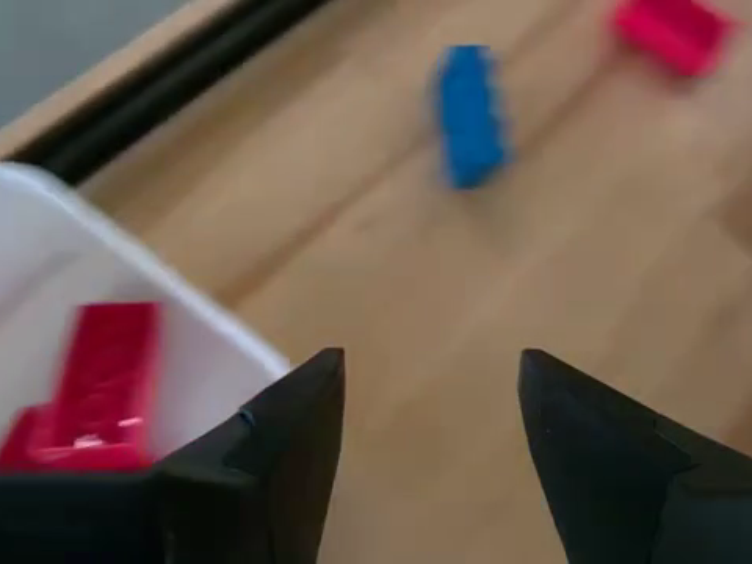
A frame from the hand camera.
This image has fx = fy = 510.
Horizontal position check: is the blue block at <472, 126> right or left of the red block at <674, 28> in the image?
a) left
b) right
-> a
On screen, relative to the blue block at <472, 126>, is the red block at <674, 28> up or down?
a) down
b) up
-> b
